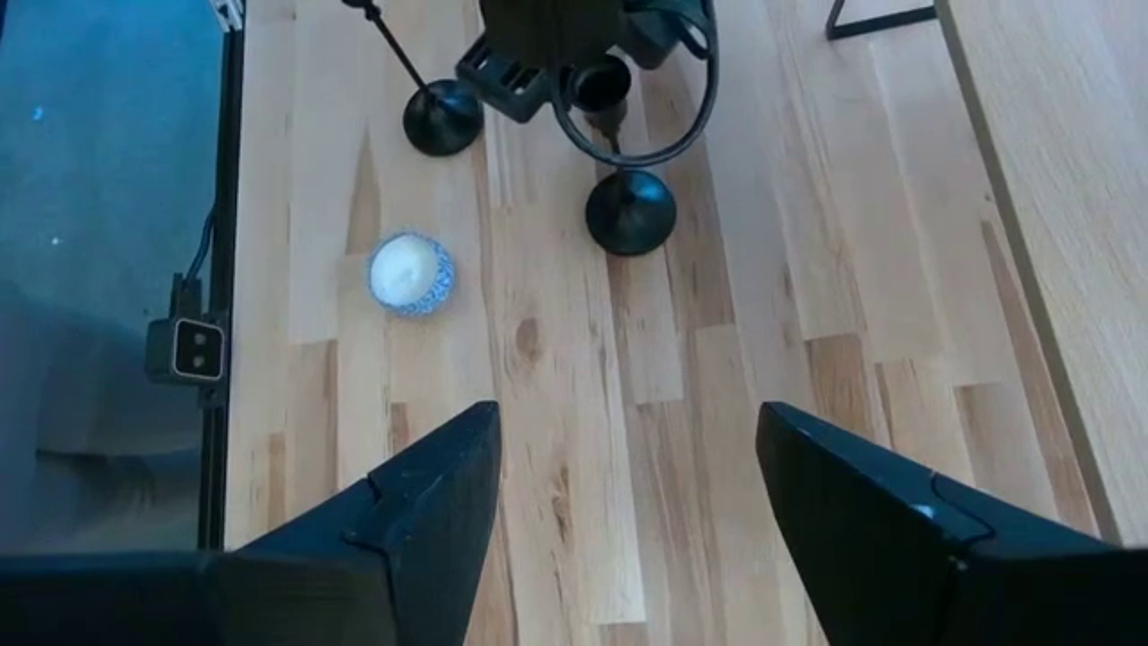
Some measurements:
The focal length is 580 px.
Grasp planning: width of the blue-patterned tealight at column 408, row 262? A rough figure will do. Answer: Around 6 cm
